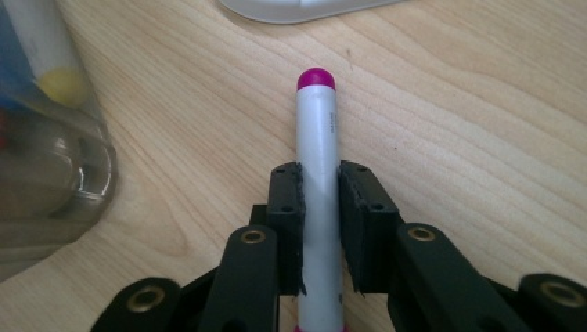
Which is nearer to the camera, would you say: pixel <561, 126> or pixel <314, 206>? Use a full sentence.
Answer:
In the depth comparison of pixel <561, 126> and pixel <314, 206>, the closer one is pixel <314, 206>.
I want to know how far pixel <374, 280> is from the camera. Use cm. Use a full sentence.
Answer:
From where the picture was taken, pixel <374, 280> is about 7.4cm away.
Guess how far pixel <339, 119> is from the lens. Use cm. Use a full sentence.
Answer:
The distance from the camera to pixel <339, 119> comes out to 12.1cm.
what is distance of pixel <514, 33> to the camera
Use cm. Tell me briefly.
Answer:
The camera is separated from pixel <514, 33> by 12.5cm.
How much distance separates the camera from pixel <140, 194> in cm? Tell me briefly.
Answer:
Looking through the camera, pixel <140, 194> is about 11.8cm away.
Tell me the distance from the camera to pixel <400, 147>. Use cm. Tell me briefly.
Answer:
From the viewpoint of this photo, pixel <400, 147> is 11.7cm away.
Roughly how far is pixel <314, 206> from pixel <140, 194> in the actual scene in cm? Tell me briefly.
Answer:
The estimated distance from pixel <140, 194> to pixel <314, 206> is 7.3cm.
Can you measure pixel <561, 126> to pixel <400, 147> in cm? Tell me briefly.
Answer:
Pixel <561, 126> and pixel <400, 147> are 6.2cm apart.
